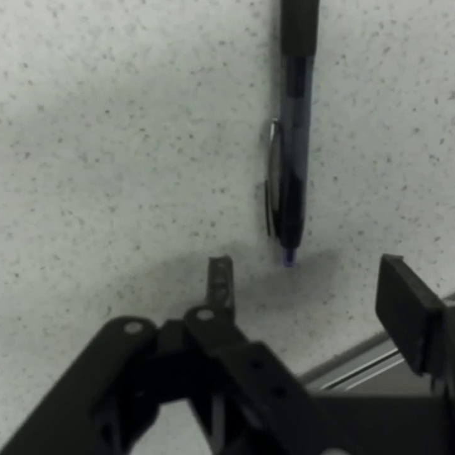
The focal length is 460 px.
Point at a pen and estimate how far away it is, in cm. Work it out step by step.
Pixel: (287, 163)
Edge pixels: (270, 131), (308, 133)
Span in the image = sqrt((308 - 270)^2 + (133 - 131)^2) = 38 px
Physical span ≈ 1.3 cm
Distance = focal length * physical span / span in the image = 460 * 1.3 / 38 = 15.7 cm
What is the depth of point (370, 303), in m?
0.207
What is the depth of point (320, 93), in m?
0.160
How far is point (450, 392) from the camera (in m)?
0.091
